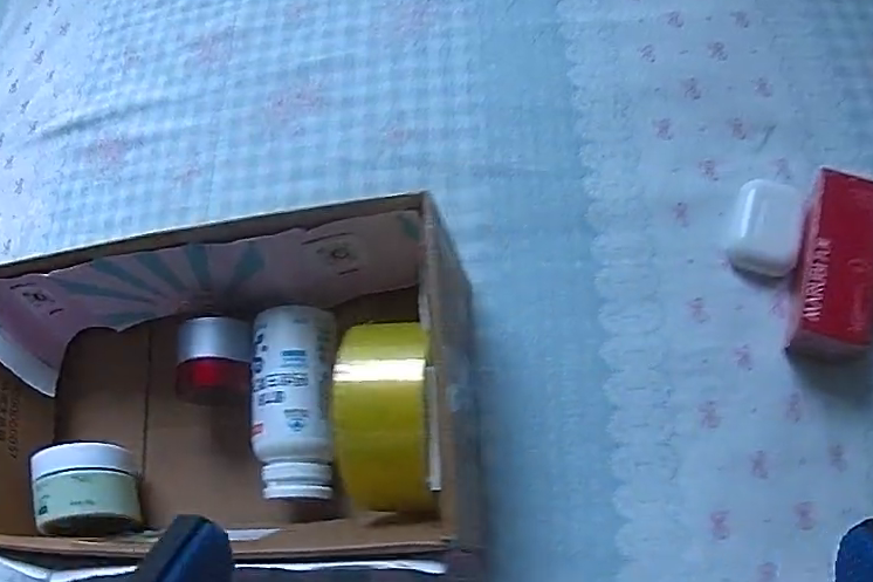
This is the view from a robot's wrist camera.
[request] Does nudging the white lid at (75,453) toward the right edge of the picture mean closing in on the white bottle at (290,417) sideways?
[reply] yes
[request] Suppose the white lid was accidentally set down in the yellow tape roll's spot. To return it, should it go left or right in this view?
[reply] left
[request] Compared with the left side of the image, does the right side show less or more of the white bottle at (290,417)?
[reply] less
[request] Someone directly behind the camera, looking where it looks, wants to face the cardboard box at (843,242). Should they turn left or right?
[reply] right
